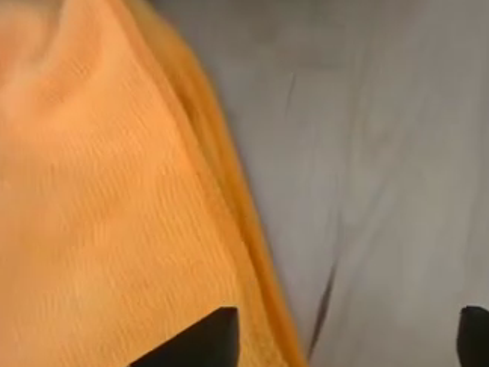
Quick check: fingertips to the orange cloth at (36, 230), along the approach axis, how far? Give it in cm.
5.4

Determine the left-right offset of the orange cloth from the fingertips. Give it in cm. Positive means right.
-9.6

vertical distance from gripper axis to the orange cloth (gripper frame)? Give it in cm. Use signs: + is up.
0.8

